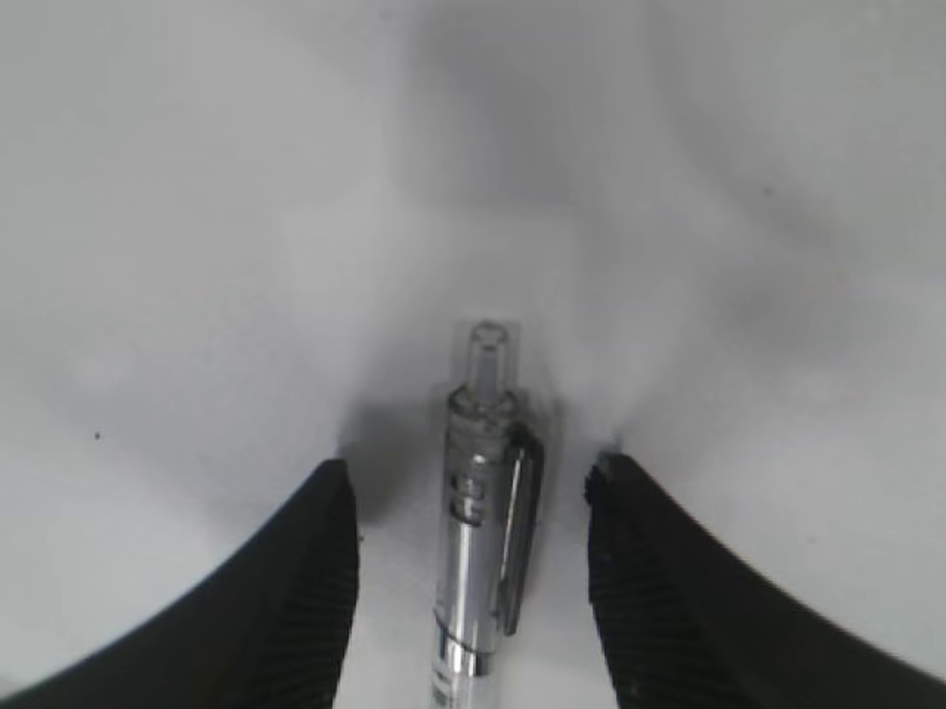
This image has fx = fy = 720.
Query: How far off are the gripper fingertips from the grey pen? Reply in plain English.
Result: About 0.9 centimeters straight-line.
